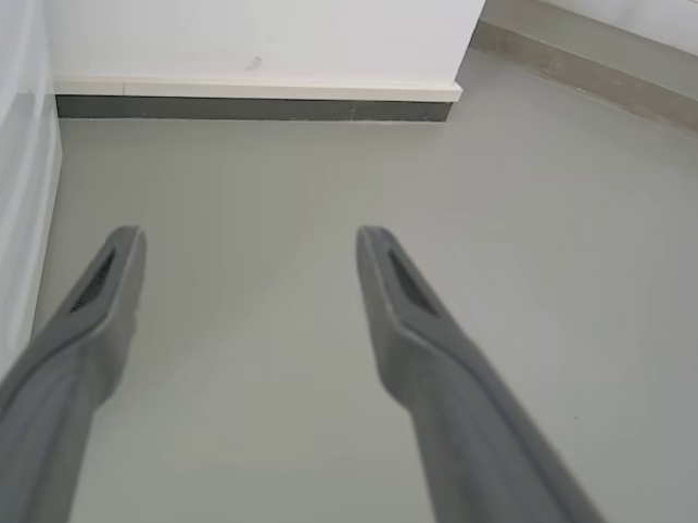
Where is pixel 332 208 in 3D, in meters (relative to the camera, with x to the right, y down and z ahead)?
(-0.025, -0.078, 0.798)

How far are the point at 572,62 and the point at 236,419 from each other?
1.10 metres

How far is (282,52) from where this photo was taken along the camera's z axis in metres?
0.84

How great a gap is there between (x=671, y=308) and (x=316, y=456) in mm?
542

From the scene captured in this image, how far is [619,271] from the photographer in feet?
2.75

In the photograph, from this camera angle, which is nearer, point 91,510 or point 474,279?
point 91,510

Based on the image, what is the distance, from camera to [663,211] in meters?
0.97

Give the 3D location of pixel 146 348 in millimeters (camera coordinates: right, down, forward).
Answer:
(-222, 97, 569)

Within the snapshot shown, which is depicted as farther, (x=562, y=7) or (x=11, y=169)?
(x=562, y=7)

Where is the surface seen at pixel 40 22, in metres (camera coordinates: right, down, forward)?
(-0.380, -0.298, 0.586)

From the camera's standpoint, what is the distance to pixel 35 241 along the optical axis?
0.56m

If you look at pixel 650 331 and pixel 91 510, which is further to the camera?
pixel 650 331

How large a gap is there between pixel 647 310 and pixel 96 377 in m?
0.83

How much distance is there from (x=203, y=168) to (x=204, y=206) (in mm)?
86

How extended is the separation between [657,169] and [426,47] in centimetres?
48.1

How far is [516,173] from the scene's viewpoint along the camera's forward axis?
0.96 m

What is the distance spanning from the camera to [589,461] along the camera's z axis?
2.015 ft

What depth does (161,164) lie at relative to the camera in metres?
0.78

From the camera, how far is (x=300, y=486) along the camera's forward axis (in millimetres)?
518

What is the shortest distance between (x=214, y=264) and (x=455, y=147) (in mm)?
510

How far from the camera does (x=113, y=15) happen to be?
0.72 meters

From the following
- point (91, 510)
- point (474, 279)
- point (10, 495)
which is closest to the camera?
point (10, 495)

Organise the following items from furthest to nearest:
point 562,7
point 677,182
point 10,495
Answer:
1. point 562,7
2. point 677,182
3. point 10,495
